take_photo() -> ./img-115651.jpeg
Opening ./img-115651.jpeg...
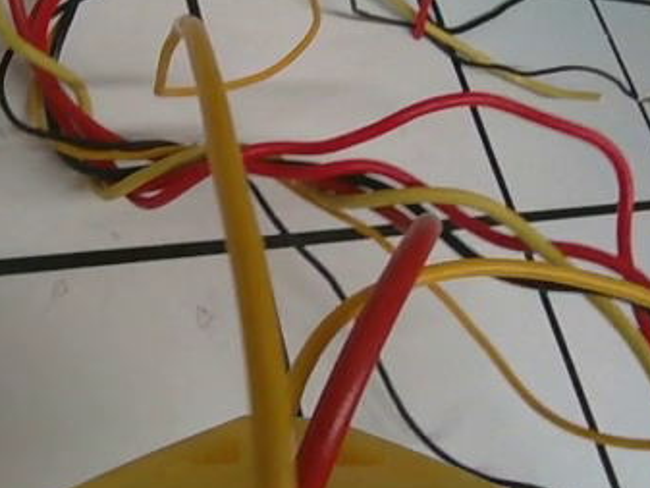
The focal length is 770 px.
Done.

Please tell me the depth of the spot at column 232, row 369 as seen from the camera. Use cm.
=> 18.4 cm
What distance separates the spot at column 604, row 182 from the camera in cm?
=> 29.1 cm
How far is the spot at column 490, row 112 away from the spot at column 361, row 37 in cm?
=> 5.5 cm
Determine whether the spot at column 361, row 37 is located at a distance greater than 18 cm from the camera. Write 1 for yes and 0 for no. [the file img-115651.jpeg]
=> 1
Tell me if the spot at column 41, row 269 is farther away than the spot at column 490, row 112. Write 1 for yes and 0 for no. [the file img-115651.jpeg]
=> 0
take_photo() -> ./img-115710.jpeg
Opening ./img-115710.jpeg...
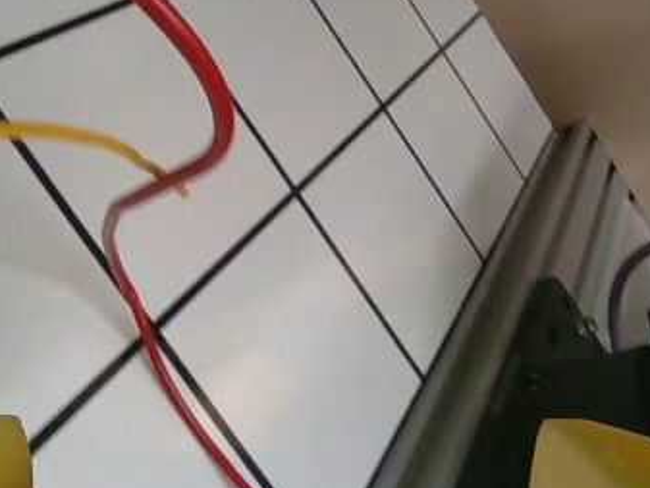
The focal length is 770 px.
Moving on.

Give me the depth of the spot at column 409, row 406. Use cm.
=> 33.0 cm
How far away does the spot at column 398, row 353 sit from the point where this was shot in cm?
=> 33.4 cm
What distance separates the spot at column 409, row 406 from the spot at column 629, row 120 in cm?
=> 38.1 cm
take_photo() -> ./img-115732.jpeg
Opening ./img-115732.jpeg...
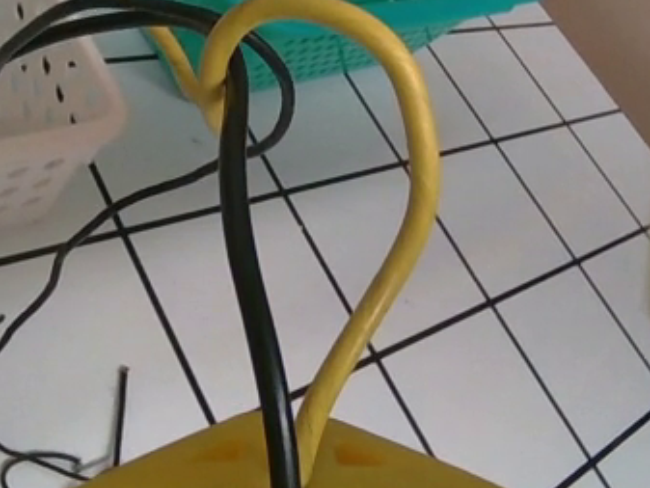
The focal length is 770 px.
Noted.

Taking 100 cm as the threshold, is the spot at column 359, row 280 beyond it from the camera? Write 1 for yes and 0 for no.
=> 0
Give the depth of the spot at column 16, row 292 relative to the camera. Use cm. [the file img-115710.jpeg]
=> 21.2 cm
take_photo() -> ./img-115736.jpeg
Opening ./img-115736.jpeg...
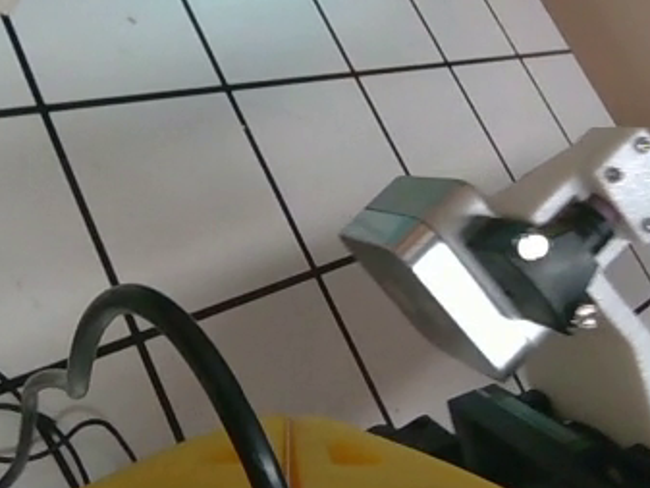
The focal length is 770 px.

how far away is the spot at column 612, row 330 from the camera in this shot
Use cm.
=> 16.6 cm
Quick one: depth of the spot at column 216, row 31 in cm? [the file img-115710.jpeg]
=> 31.6 cm
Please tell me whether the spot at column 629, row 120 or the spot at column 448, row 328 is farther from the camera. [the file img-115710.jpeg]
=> the spot at column 629, row 120
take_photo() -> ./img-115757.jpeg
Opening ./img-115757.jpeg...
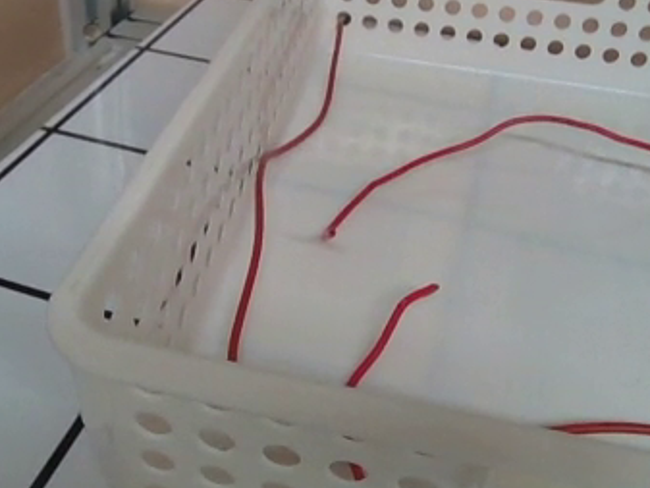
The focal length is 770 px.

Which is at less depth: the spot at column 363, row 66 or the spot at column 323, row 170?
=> the spot at column 323, row 170
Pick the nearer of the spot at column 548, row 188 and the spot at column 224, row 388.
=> the spot at column 224, row 388
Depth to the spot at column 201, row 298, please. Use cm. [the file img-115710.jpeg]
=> 26.3 cm
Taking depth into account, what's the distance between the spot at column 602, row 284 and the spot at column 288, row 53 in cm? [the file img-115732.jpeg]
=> 28.0 cm
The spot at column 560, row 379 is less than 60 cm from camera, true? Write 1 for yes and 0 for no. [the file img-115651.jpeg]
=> 1
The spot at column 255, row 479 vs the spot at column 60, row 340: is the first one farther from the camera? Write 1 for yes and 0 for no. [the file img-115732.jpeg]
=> 0
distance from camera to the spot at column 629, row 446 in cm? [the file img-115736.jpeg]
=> 17.7 cm
